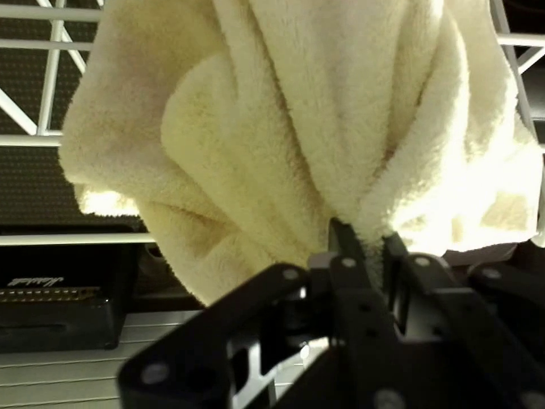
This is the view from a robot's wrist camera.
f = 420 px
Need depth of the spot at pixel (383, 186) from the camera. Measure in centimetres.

About 15.2 centimetres.

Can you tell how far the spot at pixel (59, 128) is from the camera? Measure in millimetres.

About 1362 millimetres.

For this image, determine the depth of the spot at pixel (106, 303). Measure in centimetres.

About 124.4 centimetres.

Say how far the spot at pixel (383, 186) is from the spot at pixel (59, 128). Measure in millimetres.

About 1428 millimetres.

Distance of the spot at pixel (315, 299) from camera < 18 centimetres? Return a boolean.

True

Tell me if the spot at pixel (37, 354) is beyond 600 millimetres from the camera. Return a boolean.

True

